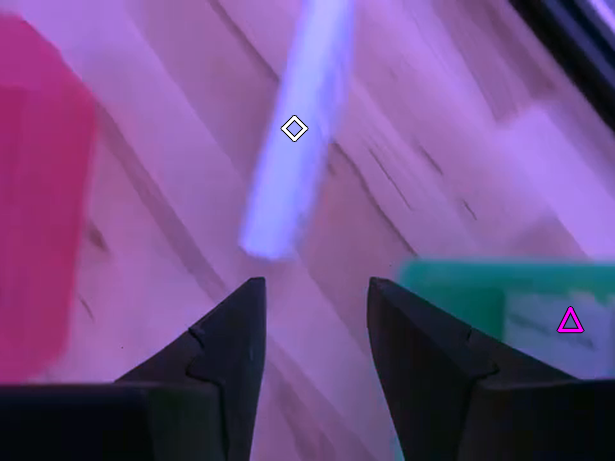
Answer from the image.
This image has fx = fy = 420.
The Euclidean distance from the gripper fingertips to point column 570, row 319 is 11.9 cm.
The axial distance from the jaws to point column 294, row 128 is 6.5 cm.
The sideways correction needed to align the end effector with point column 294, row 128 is 0.7 cm to the left.
